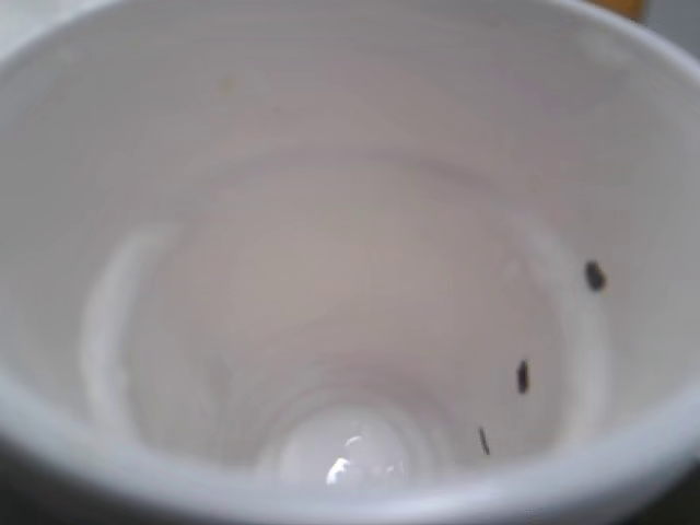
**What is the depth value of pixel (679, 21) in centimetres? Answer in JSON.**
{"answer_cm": 32.6}

